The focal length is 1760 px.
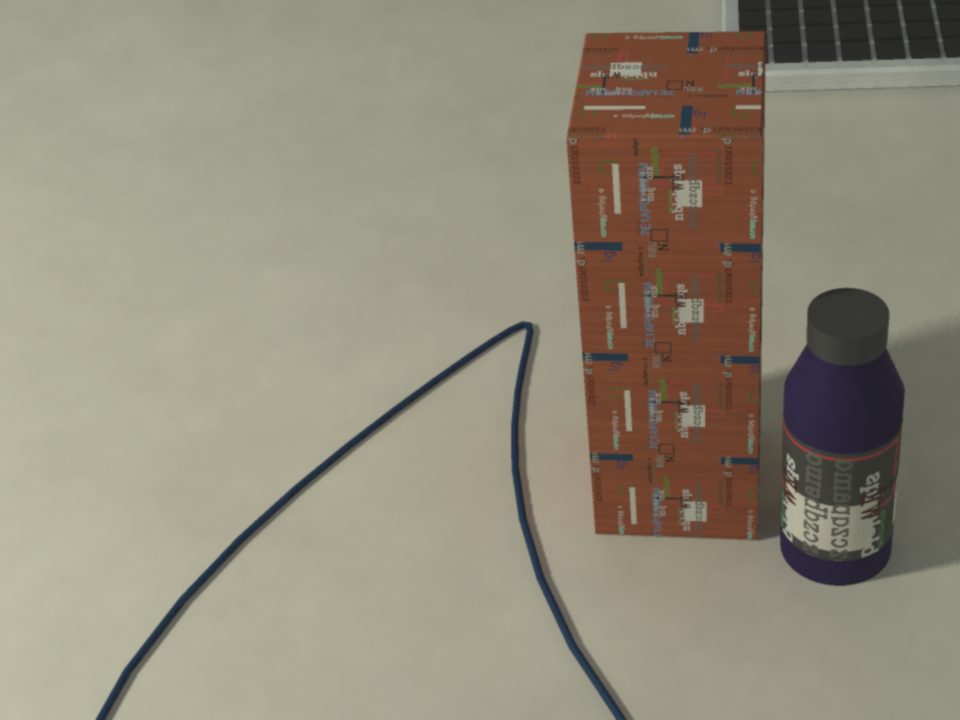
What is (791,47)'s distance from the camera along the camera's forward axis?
1.001 m

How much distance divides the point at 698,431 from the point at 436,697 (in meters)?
0.148

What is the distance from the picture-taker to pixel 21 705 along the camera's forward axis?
708mm

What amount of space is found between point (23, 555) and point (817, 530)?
0.344 m

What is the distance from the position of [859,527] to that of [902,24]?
423mm

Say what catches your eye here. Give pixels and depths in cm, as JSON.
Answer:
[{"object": "box", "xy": [671, 277], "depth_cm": 65.3}]

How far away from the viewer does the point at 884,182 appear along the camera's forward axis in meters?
0.923

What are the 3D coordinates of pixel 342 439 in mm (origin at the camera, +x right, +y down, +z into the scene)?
(-64, 37, 811)

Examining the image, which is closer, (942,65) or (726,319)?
(726,319)

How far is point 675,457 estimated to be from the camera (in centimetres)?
71.3

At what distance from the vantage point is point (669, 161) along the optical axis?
0.619 m

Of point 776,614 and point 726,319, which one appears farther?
point 776,614

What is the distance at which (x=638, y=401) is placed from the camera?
0.696 meters

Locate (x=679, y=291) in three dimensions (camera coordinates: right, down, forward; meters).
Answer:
(0.075, -0.026, 0.657)

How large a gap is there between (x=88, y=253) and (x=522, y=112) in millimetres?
258

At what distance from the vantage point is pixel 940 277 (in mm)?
859

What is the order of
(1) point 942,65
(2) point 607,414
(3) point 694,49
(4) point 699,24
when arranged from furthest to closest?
(4) point 699,24 > (1) point 942,65 > (2) point 607,414 > (3) point 694,49

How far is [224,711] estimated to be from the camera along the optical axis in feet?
2.284
